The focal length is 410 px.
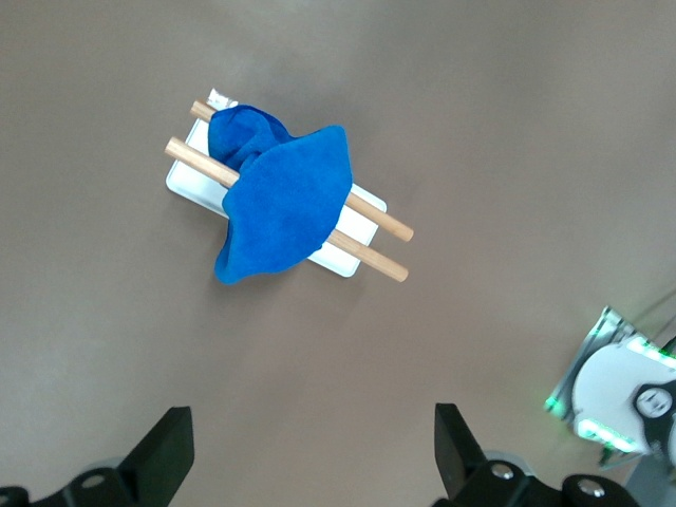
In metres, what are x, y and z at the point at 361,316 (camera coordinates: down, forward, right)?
(0.076, 0.534, 0.027)

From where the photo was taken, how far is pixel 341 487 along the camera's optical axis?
563mm

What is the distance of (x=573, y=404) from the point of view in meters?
0.659

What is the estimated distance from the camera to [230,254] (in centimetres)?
34.0

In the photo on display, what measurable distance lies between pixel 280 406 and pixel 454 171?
1.245 feet

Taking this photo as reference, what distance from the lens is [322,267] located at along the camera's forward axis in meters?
0.508

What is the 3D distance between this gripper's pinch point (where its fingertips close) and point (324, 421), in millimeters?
407

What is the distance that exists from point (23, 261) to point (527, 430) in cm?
71.8

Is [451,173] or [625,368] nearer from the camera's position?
[451,173]

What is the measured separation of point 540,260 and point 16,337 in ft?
2.178

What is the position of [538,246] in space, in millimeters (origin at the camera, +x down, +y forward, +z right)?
(-17, 600, 290)

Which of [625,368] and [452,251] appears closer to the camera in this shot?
[452,251]

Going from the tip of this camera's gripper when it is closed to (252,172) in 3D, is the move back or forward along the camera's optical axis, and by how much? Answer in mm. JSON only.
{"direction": "forward", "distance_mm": 161}

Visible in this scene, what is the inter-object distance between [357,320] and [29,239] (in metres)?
0.373

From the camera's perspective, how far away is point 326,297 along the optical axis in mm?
516

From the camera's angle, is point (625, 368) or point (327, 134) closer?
point (327, 134)

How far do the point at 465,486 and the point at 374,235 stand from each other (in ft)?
1.415

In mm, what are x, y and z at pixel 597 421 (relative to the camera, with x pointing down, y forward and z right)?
(248, 614, 388)

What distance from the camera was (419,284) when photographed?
0.552 meters

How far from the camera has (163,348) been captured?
467 mm

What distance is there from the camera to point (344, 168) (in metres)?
0.393

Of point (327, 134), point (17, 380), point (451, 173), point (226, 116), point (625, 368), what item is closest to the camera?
point (226, 116)

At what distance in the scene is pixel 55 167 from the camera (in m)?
0.410

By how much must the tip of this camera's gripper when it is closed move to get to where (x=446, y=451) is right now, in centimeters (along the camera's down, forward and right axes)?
(0.0, -3.4, 4.4)

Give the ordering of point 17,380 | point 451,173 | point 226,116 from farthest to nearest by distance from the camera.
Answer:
1. point 451,173
2. point 17,380
3. point 226,116

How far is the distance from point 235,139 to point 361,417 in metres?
0.398

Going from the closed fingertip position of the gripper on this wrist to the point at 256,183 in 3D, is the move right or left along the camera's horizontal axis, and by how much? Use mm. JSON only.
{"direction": "left", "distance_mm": 57}
